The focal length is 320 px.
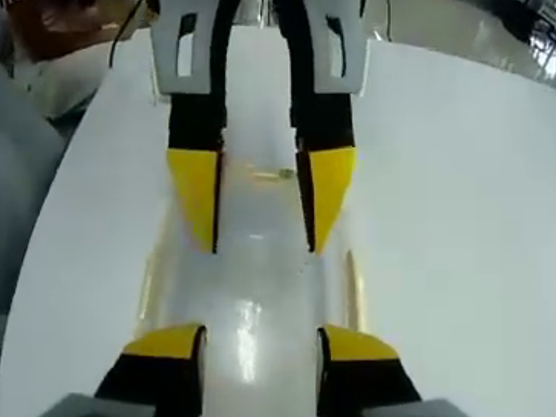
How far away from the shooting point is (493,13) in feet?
10.713

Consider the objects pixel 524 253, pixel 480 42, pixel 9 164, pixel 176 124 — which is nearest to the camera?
pixel 176 124

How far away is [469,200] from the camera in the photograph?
1.029ft

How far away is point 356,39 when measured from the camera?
118 mm

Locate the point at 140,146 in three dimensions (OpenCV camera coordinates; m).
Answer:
(-0.140, -0.061, 0.301)

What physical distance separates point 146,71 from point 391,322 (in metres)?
0.403

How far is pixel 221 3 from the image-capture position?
0.107m

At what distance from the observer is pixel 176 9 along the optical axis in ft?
0.343

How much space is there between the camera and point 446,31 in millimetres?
2442

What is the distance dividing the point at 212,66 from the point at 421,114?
354mm

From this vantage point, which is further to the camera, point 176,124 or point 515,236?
point 515,236

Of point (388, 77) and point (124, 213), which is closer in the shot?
point (124, 213)

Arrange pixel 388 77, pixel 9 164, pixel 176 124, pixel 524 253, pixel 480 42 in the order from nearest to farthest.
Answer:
pixel 176 124 → pixel 9 164 → pixel 524 253 → pixel 388 77 → pixel 480 42

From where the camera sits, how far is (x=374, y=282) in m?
0.251

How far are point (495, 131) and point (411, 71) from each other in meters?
0.165

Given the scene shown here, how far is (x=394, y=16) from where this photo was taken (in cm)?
241.3

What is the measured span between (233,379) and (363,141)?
267 mm

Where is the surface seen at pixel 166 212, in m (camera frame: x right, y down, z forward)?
(-0.095, 0.005, 0.265)

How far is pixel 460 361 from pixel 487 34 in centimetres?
392.3

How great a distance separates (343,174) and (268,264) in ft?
0.441

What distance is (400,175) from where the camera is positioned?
319 mm

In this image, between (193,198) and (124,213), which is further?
(124,213)

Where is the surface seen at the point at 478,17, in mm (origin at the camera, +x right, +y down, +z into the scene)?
(2663, -2334, 3016)
